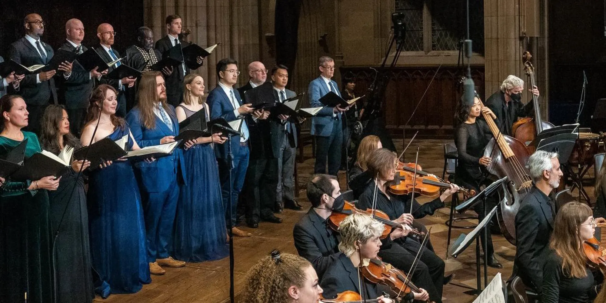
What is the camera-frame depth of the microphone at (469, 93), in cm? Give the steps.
Opposite edges: (470, 77), (467, 106)
True size parallel to the image plane ≈ 14.0 cm
Size in the image = √((470 − 467)² + (106 − 77)²) = 29 px
Focal length ≈ 800 px
Distance = focal length × true size ÷ size in the image = 800 × 14.0 ÷ 29 = 386.2 cm
